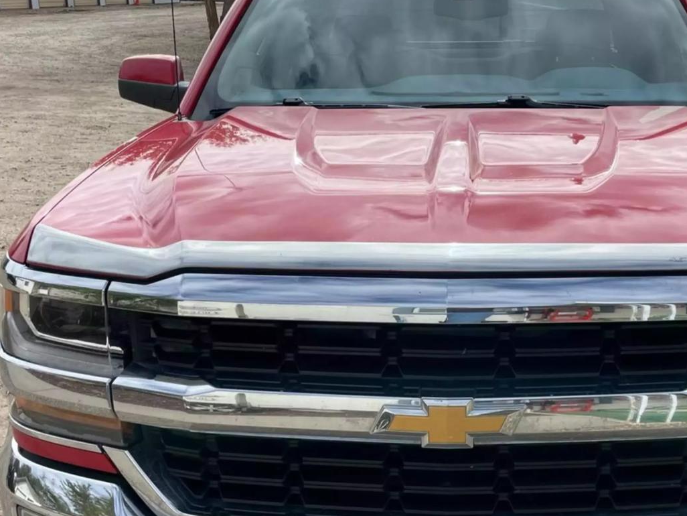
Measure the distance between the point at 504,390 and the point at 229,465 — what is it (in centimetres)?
59

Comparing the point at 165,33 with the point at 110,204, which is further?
the point at 165,33

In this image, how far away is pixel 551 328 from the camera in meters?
1.97

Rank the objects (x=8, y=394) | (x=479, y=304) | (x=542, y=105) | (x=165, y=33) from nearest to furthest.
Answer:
(x=479, y=304) < (x=8, y=394) < (x=542, y=105) < (x=165, y=33)

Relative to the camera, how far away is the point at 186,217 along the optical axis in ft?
7.40

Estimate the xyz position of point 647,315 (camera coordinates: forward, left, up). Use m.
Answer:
(1.91, -0.56, -0.11)

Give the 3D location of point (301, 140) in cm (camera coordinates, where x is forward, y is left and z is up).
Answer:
(280, 11, 31)

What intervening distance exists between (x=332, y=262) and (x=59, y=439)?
2.34ft

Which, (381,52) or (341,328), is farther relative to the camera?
(381,52)

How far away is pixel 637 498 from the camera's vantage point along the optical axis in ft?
6.78

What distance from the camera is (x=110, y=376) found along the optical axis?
215 cm

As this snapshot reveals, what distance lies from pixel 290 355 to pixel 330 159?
2.20 ft

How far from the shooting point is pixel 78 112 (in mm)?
15514

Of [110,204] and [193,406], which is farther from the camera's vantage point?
[110,204]

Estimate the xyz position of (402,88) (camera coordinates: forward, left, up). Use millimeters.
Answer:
(3353, -187, 535)

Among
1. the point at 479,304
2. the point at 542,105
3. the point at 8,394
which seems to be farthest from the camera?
the point at 542,105

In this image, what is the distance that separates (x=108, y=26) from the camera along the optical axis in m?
34.7

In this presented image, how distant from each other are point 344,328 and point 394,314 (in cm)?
13

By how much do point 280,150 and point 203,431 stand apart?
87 centimetres

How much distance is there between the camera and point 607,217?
83.0 inches

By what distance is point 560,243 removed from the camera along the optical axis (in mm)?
2006

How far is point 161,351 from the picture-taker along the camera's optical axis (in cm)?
216

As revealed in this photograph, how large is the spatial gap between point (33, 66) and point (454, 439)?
22.3 meters
